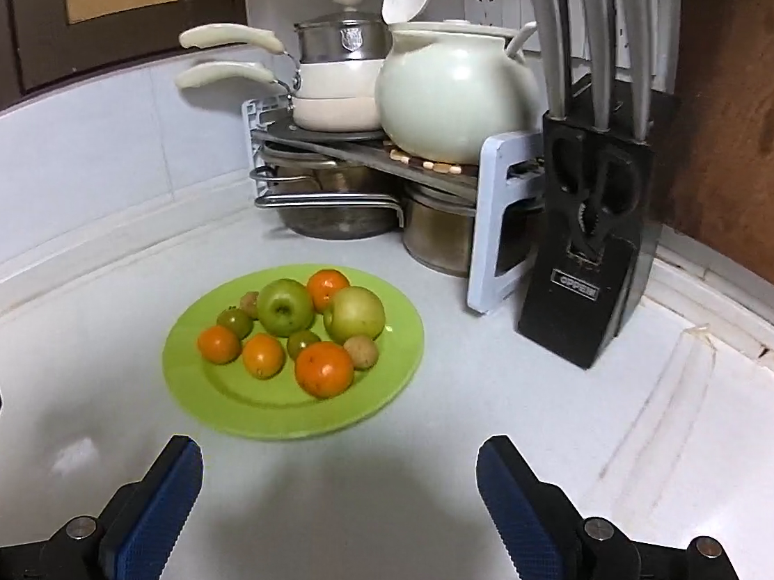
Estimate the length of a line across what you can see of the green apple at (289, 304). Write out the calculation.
Real size ≈ 4.7 cm
Opposite edges: (258, 317), (309, 297)
Apparent size = √((309 - 258)² + (317 - 297)²) = 55 px
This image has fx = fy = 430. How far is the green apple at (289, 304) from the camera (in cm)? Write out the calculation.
Distance = focal length · real size / apparent size = 430 · 4.7 / 55 = 36.7 cm
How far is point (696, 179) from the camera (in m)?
0.293
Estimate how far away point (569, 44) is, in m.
0.204
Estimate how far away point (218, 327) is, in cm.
35.3
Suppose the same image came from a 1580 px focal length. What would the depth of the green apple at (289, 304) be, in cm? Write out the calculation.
Distance = focal length · real size / apparent size = 1580 · 4.7 / 55 = 135.0 cm
